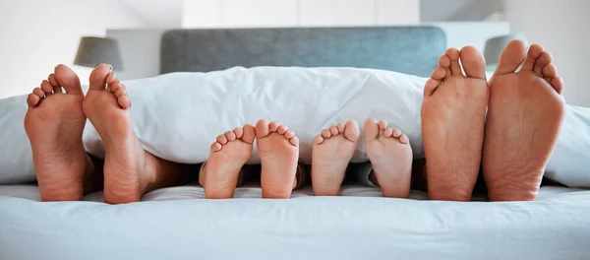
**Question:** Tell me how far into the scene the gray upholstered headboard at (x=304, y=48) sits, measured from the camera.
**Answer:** about 333cm

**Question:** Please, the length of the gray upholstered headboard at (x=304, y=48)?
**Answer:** about 158cm

